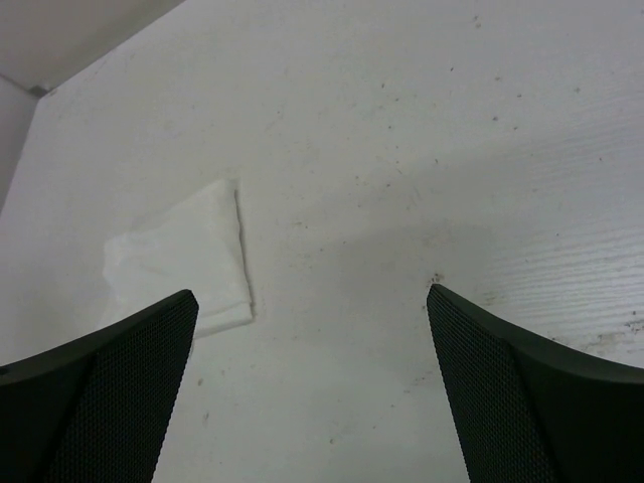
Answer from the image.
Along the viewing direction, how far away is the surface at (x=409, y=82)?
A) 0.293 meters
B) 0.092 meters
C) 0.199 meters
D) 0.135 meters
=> A)
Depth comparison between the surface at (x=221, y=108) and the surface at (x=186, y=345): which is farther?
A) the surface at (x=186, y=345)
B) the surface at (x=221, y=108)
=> B)
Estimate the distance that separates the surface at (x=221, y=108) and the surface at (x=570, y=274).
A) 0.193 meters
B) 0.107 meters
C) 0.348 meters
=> C)
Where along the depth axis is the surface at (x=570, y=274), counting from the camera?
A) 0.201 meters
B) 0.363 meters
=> A)
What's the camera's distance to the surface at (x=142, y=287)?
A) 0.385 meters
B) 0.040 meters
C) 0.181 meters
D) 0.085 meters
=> A)
